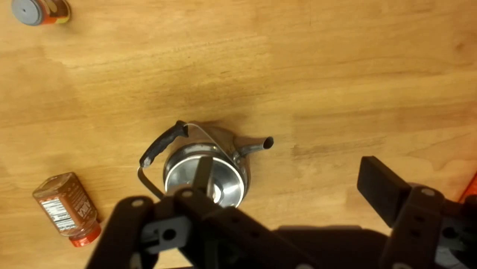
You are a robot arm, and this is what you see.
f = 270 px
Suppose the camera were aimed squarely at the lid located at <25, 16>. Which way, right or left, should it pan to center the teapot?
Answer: right
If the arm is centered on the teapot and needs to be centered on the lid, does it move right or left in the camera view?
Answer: left
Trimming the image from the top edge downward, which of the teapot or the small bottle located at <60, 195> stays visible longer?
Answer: the small bottle
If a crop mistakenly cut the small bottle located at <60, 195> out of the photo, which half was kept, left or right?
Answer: right
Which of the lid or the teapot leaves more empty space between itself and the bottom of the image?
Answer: the lid
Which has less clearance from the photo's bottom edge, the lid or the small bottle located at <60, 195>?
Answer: the small bottle
